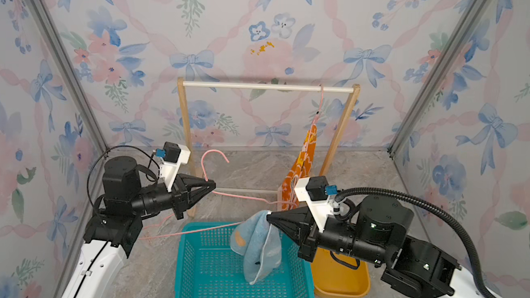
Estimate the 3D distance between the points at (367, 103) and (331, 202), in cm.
77.6
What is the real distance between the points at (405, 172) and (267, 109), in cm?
61.5
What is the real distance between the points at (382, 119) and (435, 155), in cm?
23.0
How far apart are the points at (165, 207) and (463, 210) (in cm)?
87.4
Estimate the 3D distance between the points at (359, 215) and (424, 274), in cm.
12.1
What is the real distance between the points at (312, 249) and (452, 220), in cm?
20.0
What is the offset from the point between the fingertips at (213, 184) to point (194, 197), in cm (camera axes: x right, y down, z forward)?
-3.9, 2.9, -1.5
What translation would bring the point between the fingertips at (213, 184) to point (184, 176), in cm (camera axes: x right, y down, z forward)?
-5.8, -1.6, -2.8
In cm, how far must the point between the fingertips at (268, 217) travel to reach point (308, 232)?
9.1
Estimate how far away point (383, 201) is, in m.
0.449
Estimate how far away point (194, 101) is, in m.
1.100
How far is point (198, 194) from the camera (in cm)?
65.5
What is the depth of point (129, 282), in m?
0.894
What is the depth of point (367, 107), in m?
1.122
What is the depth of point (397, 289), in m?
0.461
